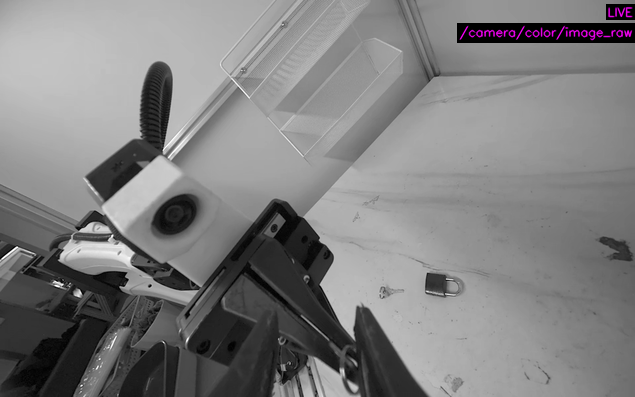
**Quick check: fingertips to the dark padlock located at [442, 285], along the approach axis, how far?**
188 mm along the approach axis.

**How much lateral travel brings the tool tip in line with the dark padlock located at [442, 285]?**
Should be 205 mm to the right.

